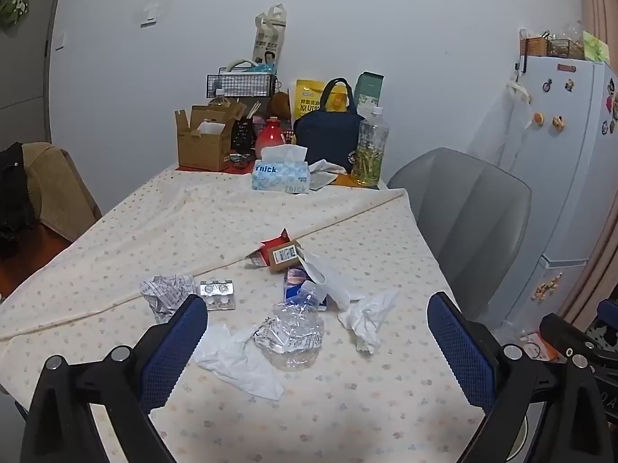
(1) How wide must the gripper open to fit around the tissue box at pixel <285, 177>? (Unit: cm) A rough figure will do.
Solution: 7 cm
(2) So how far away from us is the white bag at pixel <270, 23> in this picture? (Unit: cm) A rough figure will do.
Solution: 84 cm
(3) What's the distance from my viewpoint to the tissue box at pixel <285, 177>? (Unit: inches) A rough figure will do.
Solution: 25 in
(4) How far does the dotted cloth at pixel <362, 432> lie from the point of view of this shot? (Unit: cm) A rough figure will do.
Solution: 20 cm
